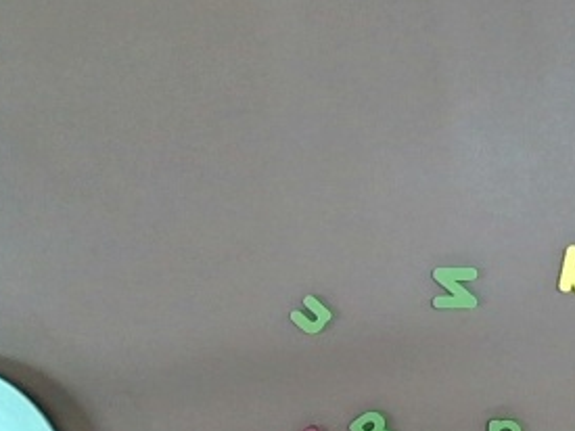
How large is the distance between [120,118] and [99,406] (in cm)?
21.4

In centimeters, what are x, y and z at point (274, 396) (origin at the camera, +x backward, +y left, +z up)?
(-60.1, 0.9, -13.4)

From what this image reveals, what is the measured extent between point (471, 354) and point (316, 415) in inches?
4.86

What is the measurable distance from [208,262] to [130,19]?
18.1 centimetres

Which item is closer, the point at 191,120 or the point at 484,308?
the point at 484,308

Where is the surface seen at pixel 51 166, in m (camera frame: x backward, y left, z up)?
(-0.642, 0.168, 0.033)

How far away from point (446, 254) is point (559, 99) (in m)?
0.14

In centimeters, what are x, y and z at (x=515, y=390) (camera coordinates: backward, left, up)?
(-56.2, -16.4, -12.6)

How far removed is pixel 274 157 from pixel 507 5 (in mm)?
196

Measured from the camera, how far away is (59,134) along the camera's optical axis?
0.64 meters

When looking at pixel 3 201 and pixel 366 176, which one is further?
pixel 3 201

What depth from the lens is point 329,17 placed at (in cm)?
60.1

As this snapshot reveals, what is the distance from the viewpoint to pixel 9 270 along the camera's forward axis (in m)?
0.65

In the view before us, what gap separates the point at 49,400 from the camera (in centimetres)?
63.8

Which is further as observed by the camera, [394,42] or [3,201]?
[3,201]

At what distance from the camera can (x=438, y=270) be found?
0.58 meters

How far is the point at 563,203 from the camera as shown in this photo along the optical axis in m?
0.56

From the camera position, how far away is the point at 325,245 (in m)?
0.60

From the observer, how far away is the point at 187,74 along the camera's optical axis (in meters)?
0.62

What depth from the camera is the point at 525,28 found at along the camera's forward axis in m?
0.57

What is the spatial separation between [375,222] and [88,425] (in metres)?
0.27
